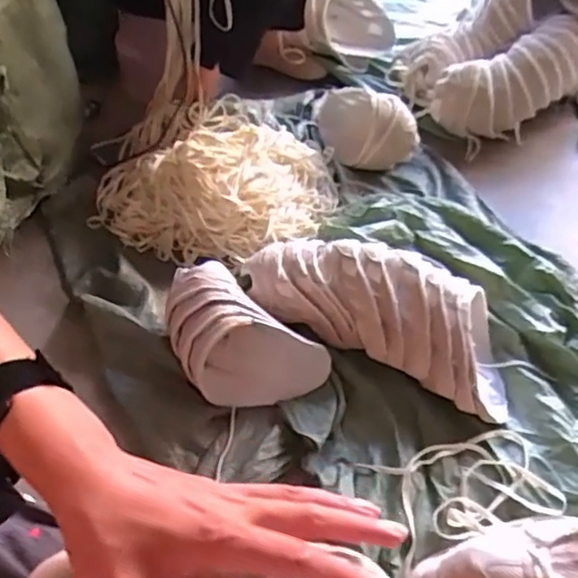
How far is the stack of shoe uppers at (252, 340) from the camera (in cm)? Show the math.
Edge pixels: (177, 269), (320, 386)
Actual span: about 29.2 cm
Apparent span = sqrt((320 - 177)^2 + (386 - 269)^2) = 185 px
Focal length: about 620 px
Depth = focal length * actual span / apparent span = 620 * 29.2 / 185 = 97.9 cm
